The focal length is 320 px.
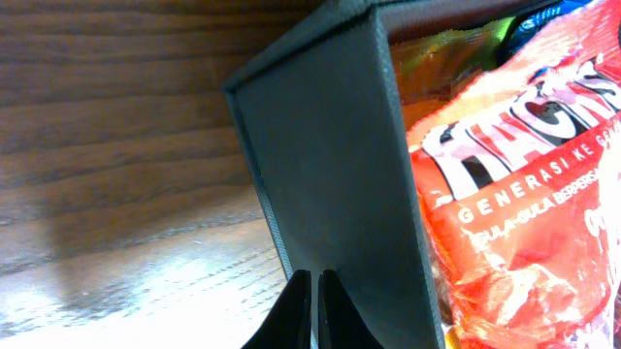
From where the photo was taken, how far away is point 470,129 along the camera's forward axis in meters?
0.12

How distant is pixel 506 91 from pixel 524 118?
1.4 centimetres

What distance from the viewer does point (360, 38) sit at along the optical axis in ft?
0.19

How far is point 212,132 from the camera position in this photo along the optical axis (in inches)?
4.49

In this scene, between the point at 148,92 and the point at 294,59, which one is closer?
the point at 294,59

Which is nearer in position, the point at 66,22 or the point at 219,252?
the point at 66,22

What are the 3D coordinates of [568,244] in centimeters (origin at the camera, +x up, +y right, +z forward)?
(-2.5, 9.1, 11.2)

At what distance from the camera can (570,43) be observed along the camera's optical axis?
0.13 m

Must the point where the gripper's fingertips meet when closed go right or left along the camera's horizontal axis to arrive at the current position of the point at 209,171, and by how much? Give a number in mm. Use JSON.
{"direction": "left", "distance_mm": 37}

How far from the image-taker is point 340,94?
6.9 cm

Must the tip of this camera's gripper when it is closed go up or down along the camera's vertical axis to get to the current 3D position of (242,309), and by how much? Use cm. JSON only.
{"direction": "down", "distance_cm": 2.1}

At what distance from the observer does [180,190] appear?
0.11m

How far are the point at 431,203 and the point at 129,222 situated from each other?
0.329ft

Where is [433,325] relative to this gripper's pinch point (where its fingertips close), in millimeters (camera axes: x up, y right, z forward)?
(-1, 29, -23)

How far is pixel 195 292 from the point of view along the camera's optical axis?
0.385 feet

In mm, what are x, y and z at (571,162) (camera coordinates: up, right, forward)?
(5, 96, 116)

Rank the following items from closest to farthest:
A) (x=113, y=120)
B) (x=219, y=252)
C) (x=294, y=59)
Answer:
(x=294, y=59) < (x=113, y=120) < (x=219, y=252)

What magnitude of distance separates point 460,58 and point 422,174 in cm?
7.5

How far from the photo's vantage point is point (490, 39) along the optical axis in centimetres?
14.8

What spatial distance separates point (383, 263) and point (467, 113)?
0.08m

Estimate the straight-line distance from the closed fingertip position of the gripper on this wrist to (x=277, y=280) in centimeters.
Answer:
4.2

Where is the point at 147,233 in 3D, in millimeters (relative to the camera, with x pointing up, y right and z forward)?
(-20, -57, 107)

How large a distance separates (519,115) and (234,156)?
11.2 cm

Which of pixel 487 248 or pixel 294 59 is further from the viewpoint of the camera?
pixel 487 248

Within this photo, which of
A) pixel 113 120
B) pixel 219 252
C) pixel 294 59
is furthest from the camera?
pixel 219 252

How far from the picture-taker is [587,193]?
116mm

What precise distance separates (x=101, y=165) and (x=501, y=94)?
14.9cm
